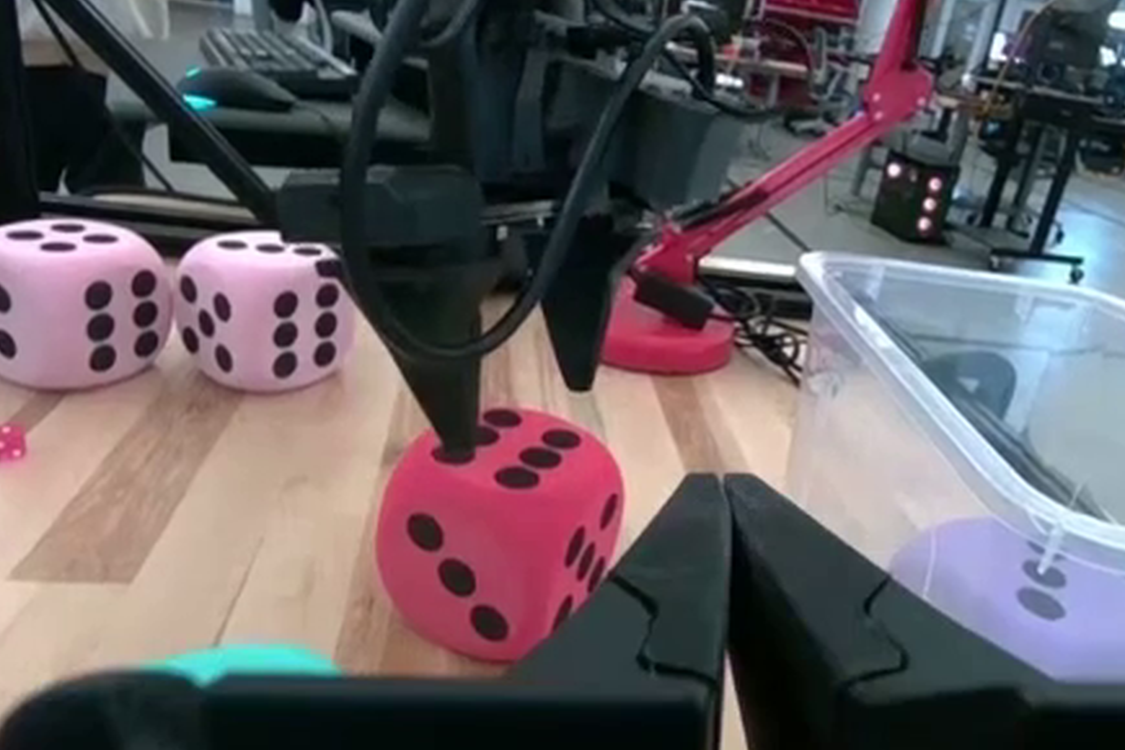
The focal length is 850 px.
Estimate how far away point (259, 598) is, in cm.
35.7
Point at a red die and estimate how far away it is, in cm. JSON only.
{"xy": [495, 523], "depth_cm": 30.7}
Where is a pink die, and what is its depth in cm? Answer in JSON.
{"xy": [58, 283], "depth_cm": 44.6}
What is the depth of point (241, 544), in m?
0.386
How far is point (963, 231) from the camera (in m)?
4.681
